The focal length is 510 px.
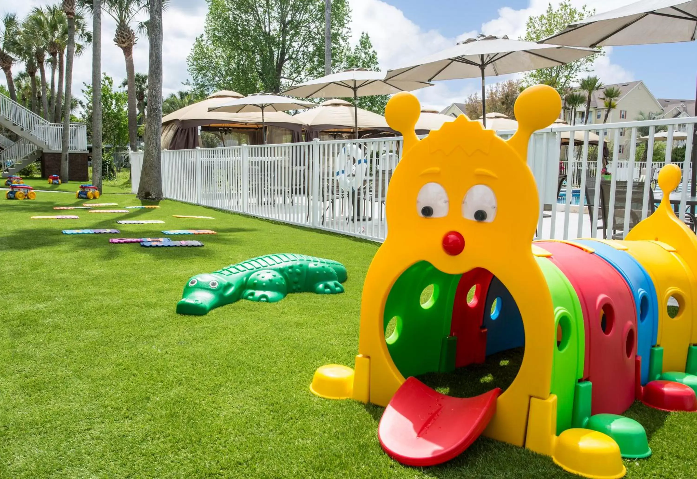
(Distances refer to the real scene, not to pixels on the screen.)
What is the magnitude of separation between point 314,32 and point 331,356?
3670 cm

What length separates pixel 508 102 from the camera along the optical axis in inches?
1957

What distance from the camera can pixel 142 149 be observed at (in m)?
30.3

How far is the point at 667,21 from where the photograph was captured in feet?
21.8

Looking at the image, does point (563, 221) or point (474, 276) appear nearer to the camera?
point (474, 276)

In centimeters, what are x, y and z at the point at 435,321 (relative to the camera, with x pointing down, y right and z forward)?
(49, 52, 306)

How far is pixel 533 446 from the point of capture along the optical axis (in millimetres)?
2180

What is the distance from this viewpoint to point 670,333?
3035mm

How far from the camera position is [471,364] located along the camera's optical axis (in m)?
3.31

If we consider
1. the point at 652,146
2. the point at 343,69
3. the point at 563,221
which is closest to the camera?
the point at 652,146

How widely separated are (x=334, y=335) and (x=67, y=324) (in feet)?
6.26

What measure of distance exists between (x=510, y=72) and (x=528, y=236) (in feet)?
25.8

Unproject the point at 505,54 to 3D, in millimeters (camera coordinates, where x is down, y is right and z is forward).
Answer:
(-3032, 2575, 8383)

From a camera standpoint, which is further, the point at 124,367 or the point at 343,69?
the point at 343,69

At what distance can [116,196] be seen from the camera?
17.7m

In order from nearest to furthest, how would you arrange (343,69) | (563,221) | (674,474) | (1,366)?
(674,474) → (1,366) → (563,221) → (343,69)

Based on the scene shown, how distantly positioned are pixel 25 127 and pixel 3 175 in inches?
111

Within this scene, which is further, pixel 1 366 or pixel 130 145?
pixel 130 145

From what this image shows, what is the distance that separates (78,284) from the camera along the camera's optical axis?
4758 mm

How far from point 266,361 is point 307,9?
122 ft

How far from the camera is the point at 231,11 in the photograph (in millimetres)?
35875

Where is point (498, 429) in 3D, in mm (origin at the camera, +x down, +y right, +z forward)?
(846, 671, 2281)

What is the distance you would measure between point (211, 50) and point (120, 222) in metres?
31.7
